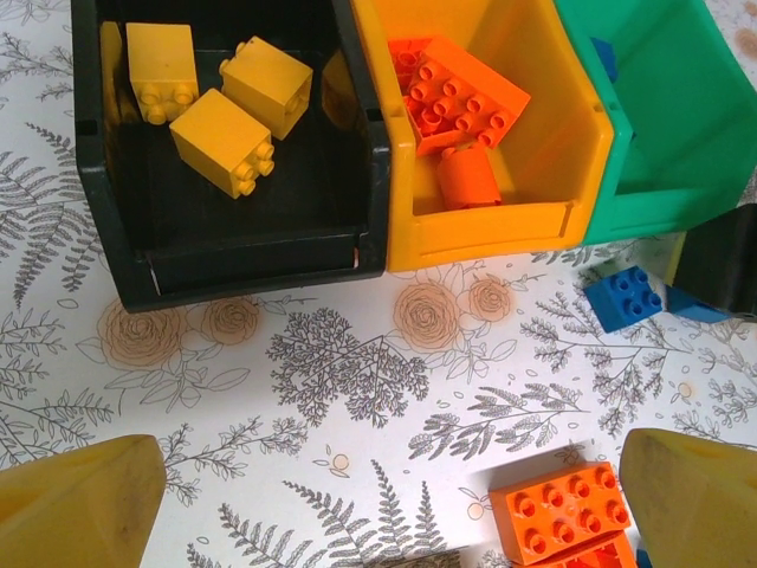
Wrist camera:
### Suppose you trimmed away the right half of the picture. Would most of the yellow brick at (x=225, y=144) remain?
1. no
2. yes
2

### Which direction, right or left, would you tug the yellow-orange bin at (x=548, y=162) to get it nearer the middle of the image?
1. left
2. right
1

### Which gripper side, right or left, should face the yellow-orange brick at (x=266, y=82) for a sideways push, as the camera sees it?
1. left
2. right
1

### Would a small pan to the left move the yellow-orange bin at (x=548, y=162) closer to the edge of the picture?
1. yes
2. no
1

